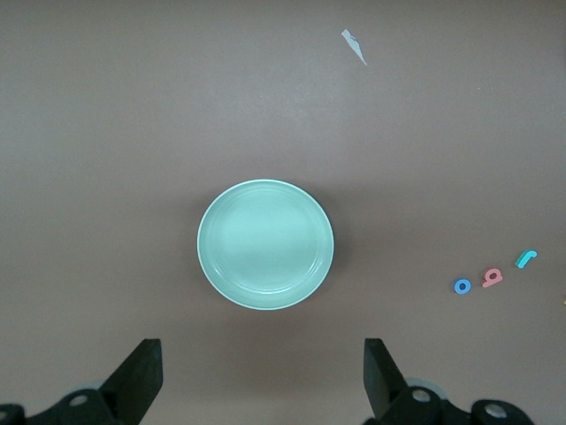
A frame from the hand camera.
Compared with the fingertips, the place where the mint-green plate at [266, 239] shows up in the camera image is higher.
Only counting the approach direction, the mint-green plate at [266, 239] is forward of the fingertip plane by 35.3 cm.
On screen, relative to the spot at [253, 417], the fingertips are higher.
